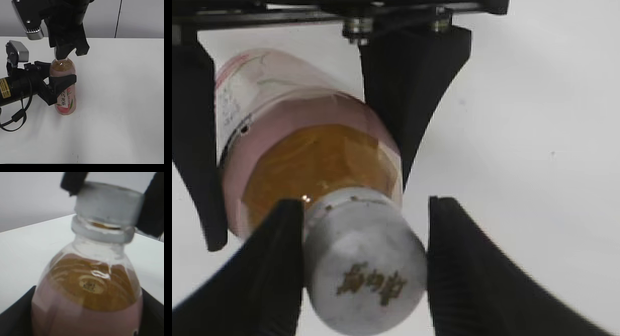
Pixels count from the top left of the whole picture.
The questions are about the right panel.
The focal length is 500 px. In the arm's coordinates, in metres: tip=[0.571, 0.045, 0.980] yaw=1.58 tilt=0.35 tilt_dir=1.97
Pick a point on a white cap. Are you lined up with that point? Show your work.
White cap: pixel (365, 278)
Going straight down, the gripper lands at: (367, 237)
Offset right in the image: about -0.004 m
Offset up in the image: about -0.004 m
Image right, in the arm's axes = (cos(yaw), sin(yaw)) = (cos(1.58), sin(1.58)) = (-0.009, 1.000)
Image up, in the arm's axes = (-sin(yaw), cos(yaw)) = (-1.000, -0.009)
Move = offset right * image right + offset up * image up = -0.004 * (-0.009, 1.000) + (-0.004) * (-1.000, -0.009) = (0.004, -0.004) m
New position = tip + move = (0.571, 0.045) + (0.004, -0.004) = (0.575, 0.041) m
Distance to move = sqrt(0.004^2 + (-0.004)^2) = 0.006 m
Lined up (within 0.02 m)? 0.006 < 0.02, so yes
